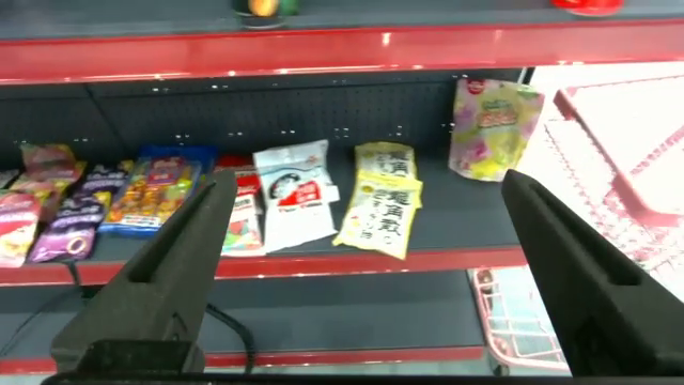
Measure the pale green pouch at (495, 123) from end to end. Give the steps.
Actual size ≈ 20.9 cm
Opposite edges: (490, 181), (500, 80)
Apparent size = √((500 − 490)² + (181 − 80)²) = 101 px
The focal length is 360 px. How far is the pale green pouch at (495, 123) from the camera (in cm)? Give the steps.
Distance from the camera = focal length × actual size ÷ apparent size = 360 × 20.9 ÷ 101 = 74.5 cm
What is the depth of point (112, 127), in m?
0.80
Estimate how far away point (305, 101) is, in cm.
76.5
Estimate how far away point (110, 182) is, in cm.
78.4
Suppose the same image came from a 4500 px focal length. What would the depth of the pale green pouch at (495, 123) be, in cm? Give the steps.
Distance from the camera = focal length × actual size ÷ apparent size = 4500 × 20.9 ÷ 101 = 931.2 cm
